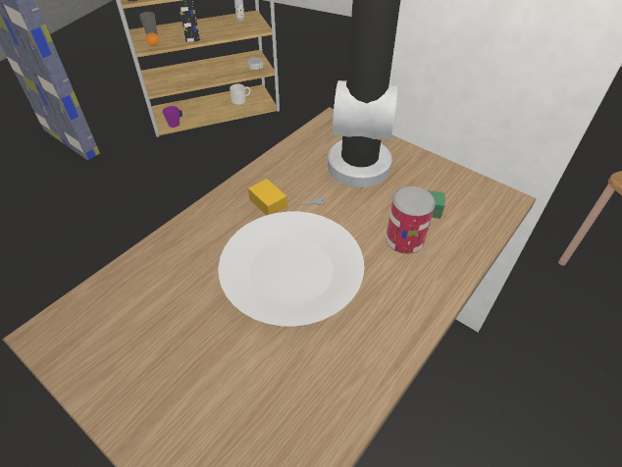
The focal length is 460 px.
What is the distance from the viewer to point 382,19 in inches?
30.38

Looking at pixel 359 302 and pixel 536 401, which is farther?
pixel 536 401

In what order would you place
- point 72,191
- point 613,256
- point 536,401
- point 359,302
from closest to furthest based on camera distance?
point 359,302 → point 536,401 → point 613,256 → point 72,191

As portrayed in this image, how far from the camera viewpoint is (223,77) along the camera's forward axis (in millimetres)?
2433

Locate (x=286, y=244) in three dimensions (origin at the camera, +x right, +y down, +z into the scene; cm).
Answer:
(-4.5, 2.1, 86.8)

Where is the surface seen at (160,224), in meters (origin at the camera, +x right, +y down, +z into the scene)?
(-0.668, -0.041, 2.038)

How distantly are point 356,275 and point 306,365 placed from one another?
0.597 feet

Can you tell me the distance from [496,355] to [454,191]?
0.895 meters

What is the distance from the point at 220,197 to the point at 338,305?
36.7 cm

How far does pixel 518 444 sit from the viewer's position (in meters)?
1.413

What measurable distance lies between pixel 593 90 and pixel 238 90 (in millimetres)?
2066

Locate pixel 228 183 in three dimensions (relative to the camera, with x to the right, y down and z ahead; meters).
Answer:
(-0.179, -0.107, 0.990)

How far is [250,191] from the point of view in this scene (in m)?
0.930

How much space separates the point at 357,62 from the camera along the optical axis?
0.827m

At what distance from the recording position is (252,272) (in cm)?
82.4

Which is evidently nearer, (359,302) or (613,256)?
(359,302)

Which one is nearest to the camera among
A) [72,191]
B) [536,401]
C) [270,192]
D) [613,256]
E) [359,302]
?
[359,302]

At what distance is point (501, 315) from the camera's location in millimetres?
1726

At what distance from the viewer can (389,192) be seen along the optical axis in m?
0.973

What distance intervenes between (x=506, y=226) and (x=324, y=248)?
36.9cm

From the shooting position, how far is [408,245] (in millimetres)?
837

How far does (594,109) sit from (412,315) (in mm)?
637
